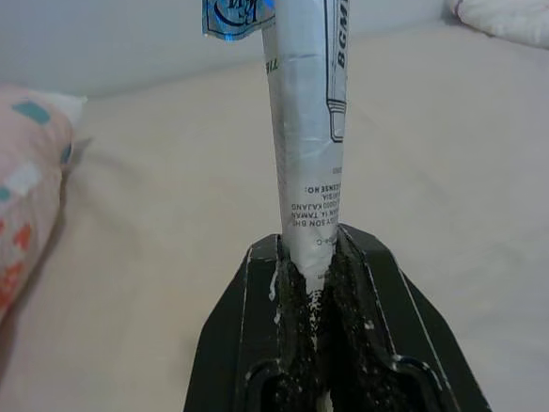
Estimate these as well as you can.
From the camera's point of view, which is nearer: the surface at (233, 1) or the surface at (75, 291)? Answer: The surface at (233, 1).
ok so the surface at (101, 141) and the surface at (211, 207), which one is further away from the camera in this shot Answer: The surface at (101, 141).
I want to know how far the surface at (194, 76) is from the camera. Measure in mm. Answer: Roughly 800 millimeters.
In this picture, how far from the camera is the surface at (408, 16)? Measure in mm. Answer: Roughly 857 millimeters.
What depth does the camera see the surface at (431, 23) at? Measure in mm. Answer: Roughly 858 millimeters.
